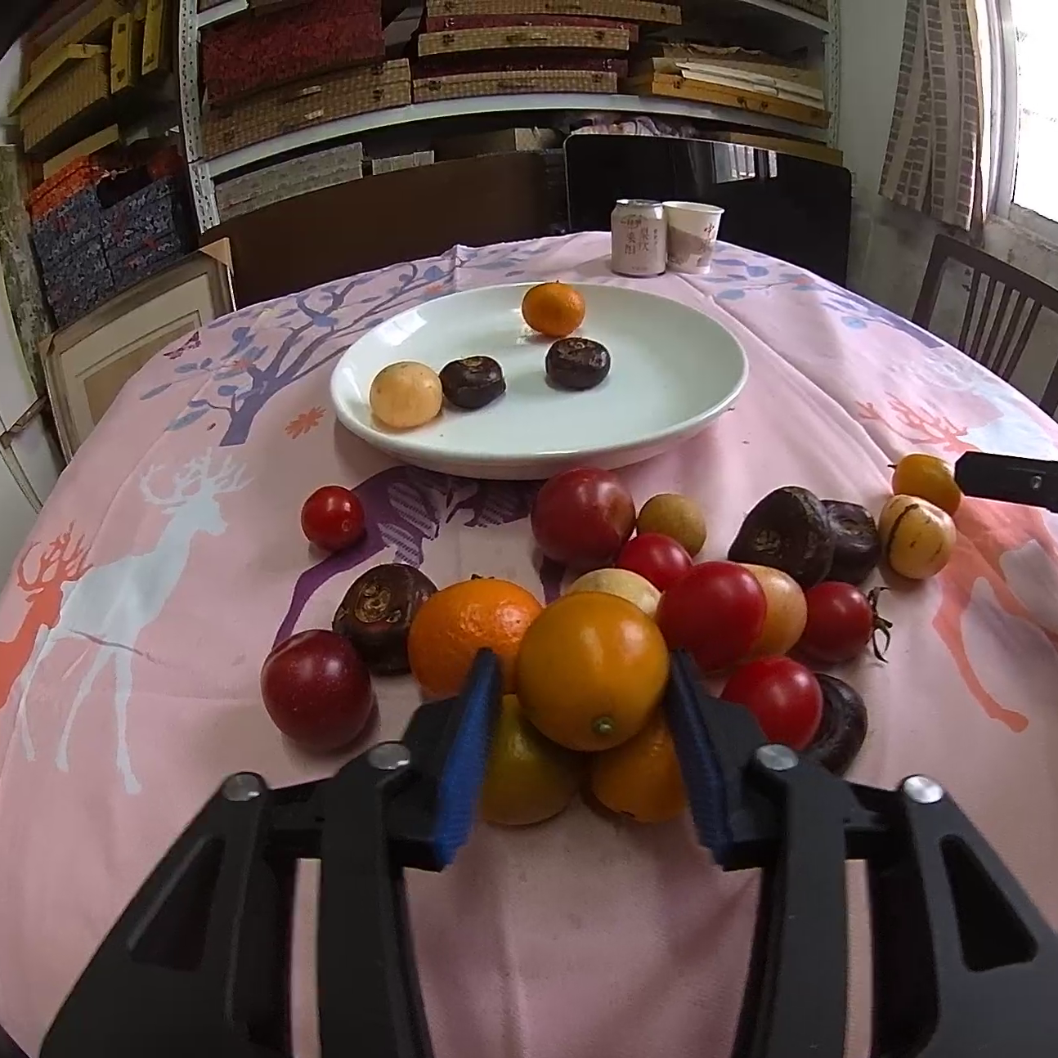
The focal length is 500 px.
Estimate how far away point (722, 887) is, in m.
0.113
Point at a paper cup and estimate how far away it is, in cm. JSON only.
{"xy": [692, 235], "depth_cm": 50.0}
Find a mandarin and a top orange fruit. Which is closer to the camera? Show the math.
Mandarin: at (552, 308), depth ≈ 33.7 cm
Top orange fruit: at (592, 670), depth ≈ 10.1 cm
Compare the depths: 10.1 < 33.7
Answer: top orange fruit
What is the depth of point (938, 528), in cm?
17.5
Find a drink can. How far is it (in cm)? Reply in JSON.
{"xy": [636, 238], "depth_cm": 49.3}
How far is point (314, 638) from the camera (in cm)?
14.1
